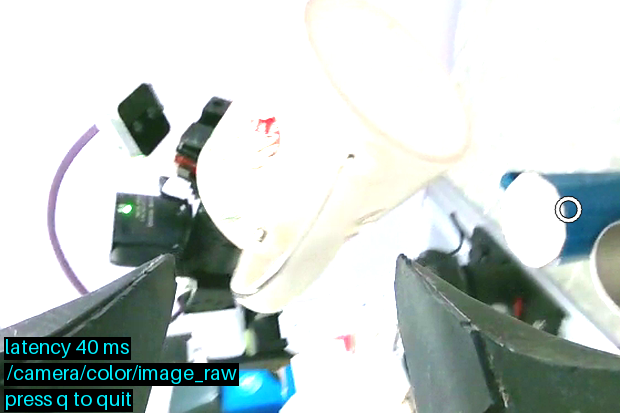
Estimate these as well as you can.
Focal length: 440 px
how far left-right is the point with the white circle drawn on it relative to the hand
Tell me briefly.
22.2 cm to the right, more or less.
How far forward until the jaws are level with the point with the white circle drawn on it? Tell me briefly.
14.2 cm.
